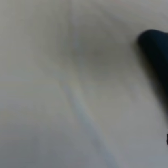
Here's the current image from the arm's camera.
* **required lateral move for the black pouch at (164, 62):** right
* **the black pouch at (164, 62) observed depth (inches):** 15.8
